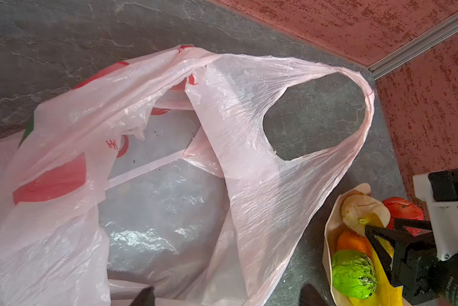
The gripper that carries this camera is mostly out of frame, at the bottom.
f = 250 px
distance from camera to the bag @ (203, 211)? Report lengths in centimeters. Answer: 36.1
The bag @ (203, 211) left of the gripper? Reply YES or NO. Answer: YES.
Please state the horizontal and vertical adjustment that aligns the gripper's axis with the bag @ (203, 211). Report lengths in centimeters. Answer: left by 3.0, down by 14.2
